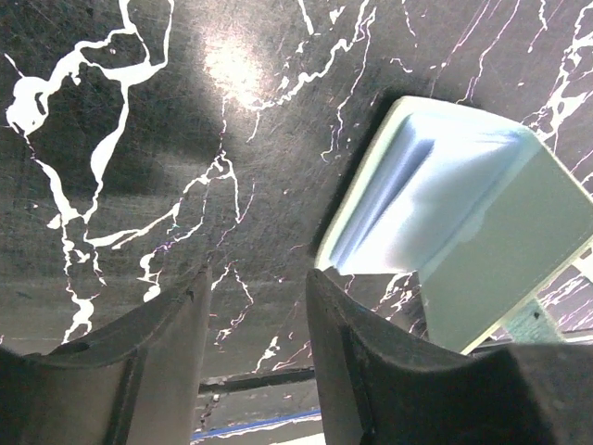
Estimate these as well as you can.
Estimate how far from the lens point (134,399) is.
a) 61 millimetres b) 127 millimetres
a
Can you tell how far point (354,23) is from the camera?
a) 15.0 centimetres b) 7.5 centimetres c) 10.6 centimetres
a
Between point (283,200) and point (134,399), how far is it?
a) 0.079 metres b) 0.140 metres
b
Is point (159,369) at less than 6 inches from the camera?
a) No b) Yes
b
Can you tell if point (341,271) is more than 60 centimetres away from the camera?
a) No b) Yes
a
